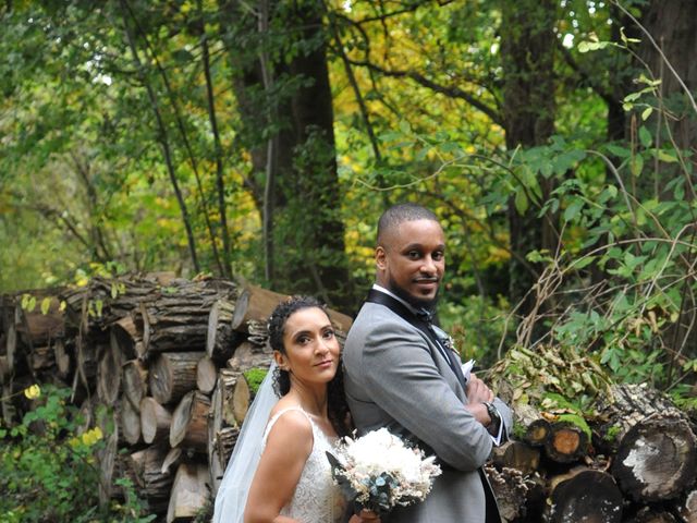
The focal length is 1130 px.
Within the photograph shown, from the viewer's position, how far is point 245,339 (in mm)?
6473

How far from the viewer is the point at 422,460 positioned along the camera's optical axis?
347cm

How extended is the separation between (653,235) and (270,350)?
259cm

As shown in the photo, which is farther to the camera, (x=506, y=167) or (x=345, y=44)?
(x=345, y=44)

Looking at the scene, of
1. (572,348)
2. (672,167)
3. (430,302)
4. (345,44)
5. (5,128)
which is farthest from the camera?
(5,128)

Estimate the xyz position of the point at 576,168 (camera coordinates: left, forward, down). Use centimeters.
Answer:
(-201, 995, -82)

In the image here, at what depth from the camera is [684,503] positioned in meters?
4.72

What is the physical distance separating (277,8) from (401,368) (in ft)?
23.7

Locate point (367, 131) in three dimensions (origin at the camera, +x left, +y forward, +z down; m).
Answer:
(-0.18, 10.61, -1.22)

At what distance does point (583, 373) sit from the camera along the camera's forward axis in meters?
5.15

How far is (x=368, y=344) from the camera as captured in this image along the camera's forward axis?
3.52 metres

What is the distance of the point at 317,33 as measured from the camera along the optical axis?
396 inches

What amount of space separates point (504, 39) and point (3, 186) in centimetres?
790

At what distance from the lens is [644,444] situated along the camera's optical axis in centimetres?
464

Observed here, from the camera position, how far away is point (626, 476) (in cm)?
464

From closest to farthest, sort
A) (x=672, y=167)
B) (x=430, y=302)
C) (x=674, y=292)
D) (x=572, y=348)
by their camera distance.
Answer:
(x=430, y=302), (x=572, y=348), (x=674, y=292), (x=672, y=167)

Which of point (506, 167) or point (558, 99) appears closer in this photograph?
point (506, 167)

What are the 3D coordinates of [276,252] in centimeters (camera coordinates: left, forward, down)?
(69, 1080, -9)

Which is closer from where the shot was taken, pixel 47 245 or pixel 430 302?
pixel 430 302

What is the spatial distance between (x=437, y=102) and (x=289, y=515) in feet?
30.2

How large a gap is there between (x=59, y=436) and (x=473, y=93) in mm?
5183

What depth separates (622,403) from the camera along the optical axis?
4.93 meters

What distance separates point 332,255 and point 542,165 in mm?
3994
